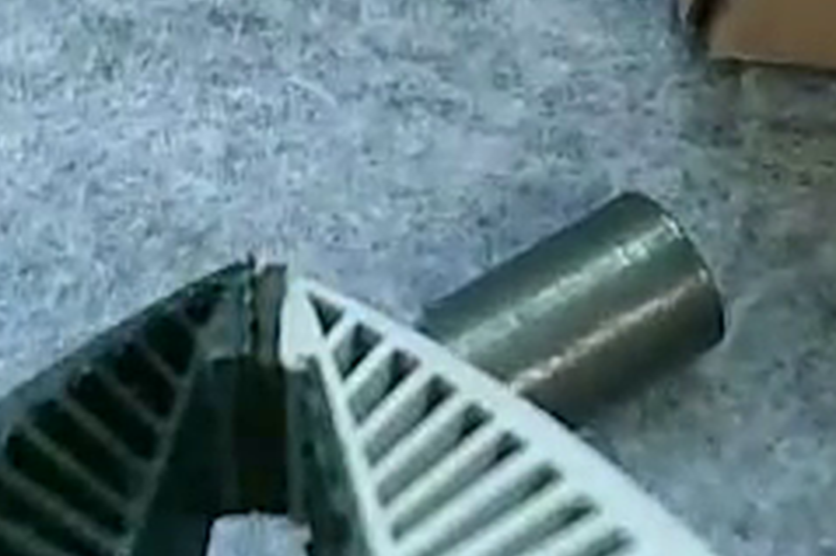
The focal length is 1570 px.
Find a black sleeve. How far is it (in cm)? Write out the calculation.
Position in the image: (585, 302)
Edge pixels: (535, 247), (621, 395)
Size in the image = sqrt((621 - 535)^2 + (395 - 247)^2) = 171 px
Physical size ≈ 1.6 cm
Depth = focal length * physical size / size in the image = 1570 * 1.6 / 171 = 14.7 cm
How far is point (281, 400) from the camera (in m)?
0.116
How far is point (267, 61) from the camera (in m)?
0.176
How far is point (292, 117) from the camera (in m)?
0.173
